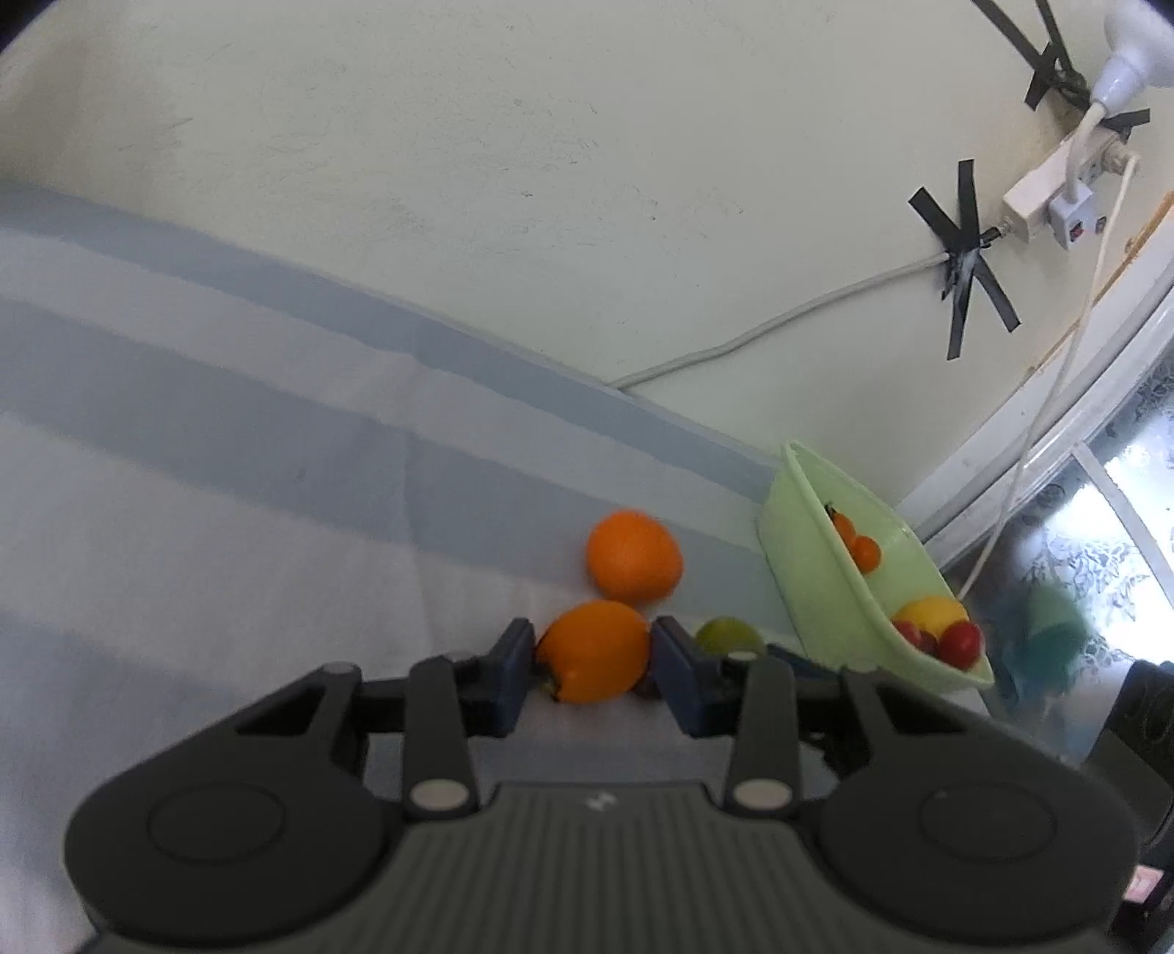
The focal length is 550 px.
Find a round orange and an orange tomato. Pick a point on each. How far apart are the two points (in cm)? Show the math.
Round orange: at (633, 556), depth ~ 19.2 cm
Orange tomato: at (595, 650), depth ~ 14.6 cm
Offset in the image plane ~ 2.5 cm
Depth offset = 19.2 - 14.6 = 4.6 cm
Distance = sqrt(offset in the image plane**2 + depth offset**2) = sqrt(2.5**2 + 4.6**2) = 5.2 cm
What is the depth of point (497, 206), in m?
0.26
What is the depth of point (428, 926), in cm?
3.9
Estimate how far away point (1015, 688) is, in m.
0.47
